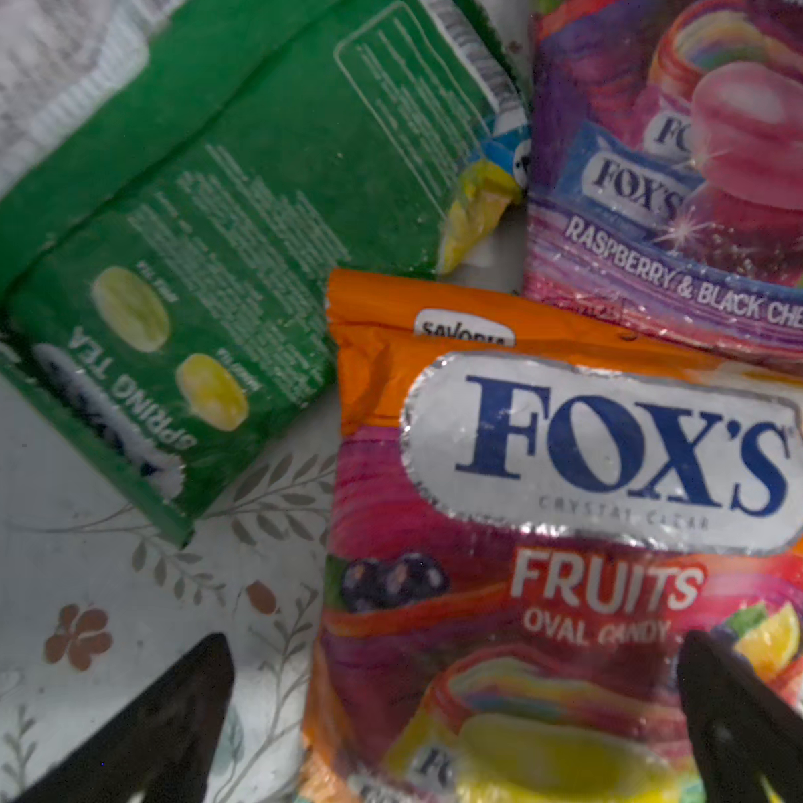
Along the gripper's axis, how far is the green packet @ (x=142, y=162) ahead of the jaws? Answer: 1.9 inches.
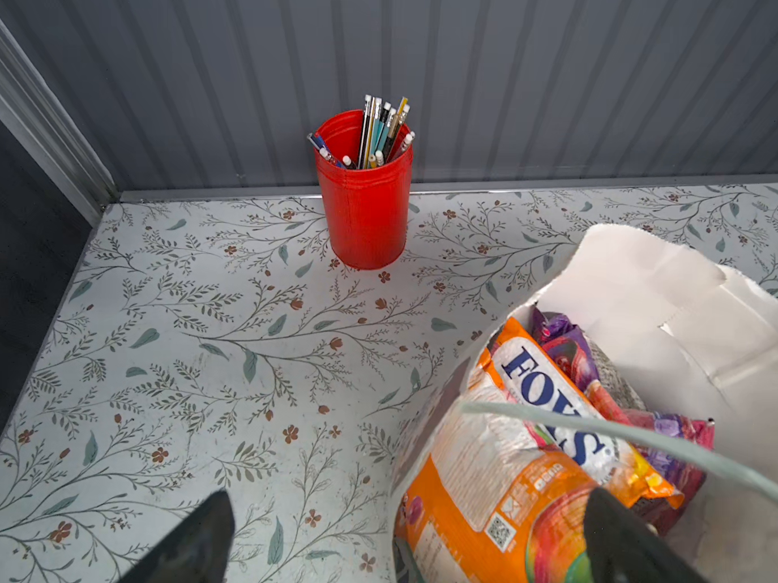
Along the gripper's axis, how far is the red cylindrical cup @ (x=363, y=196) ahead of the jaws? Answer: 13.9 inches.
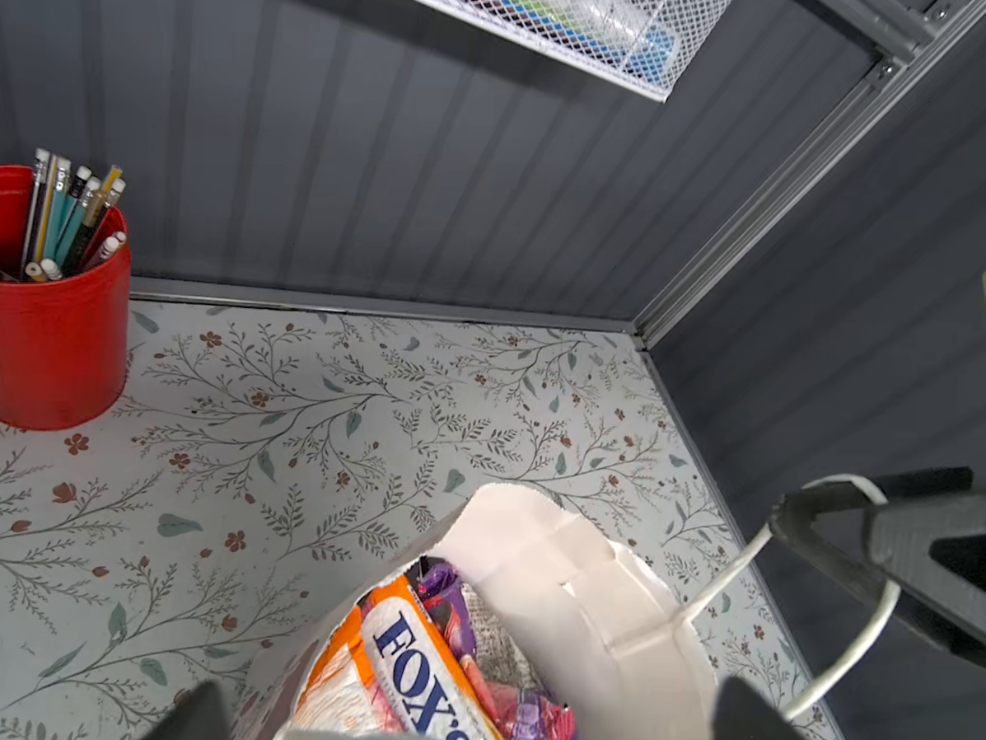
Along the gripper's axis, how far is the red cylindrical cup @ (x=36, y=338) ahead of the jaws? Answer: 11.0 inches.
